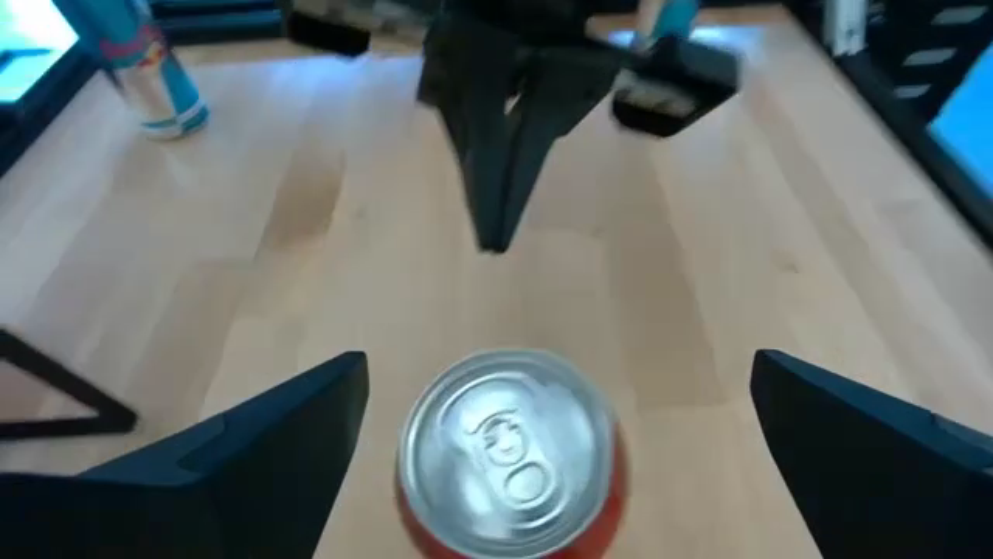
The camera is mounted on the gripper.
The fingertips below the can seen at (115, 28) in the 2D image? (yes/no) yes
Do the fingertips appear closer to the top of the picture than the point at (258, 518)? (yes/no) yes
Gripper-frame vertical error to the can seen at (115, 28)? up 0.107 m
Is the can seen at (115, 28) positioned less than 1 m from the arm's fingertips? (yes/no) yes
